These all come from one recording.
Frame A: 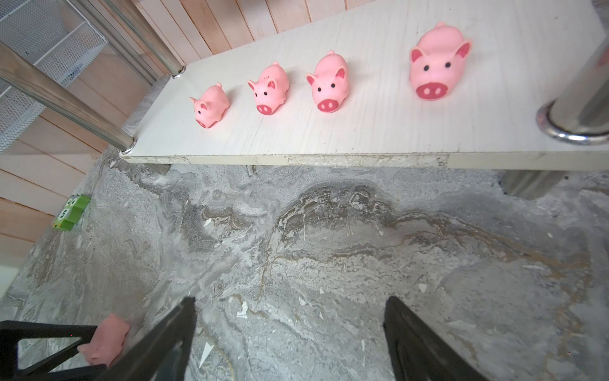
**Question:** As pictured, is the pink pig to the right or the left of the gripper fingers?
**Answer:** right

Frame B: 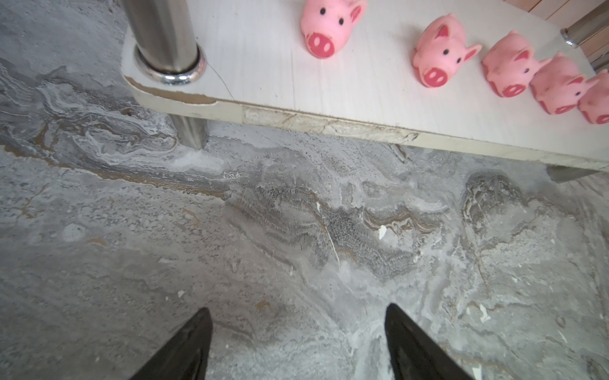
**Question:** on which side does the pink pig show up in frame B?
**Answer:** right

